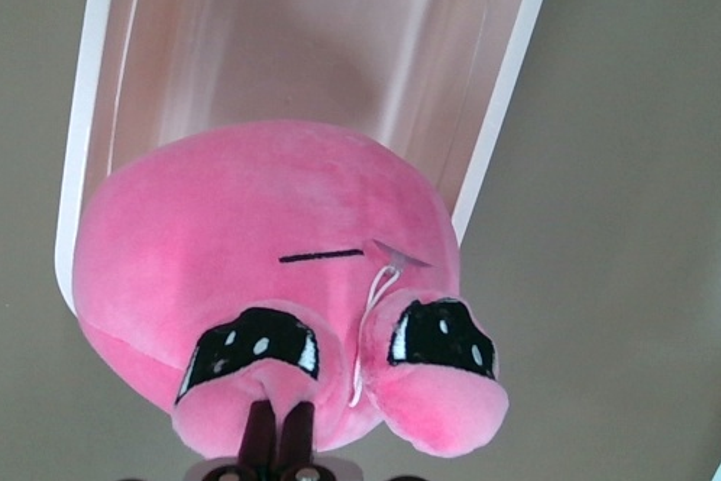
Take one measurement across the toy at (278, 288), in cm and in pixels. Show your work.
True size: about 15.6 cm
Edges: (74, 288), (458, 288)
Size in pixels = 458 - 74 = 384 px
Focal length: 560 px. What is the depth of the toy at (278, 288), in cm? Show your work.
Depth = focal length * true size / size in pixels = 560 * 15.6 / 384 = 22.8 cm
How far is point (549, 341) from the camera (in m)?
0.533
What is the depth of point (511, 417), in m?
0.557
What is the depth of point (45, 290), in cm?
48.5
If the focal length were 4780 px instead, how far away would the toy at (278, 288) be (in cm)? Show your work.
Depth = focal length * true size / size in pixels = 4780 * 15.6 / 384 = 194.2 cm
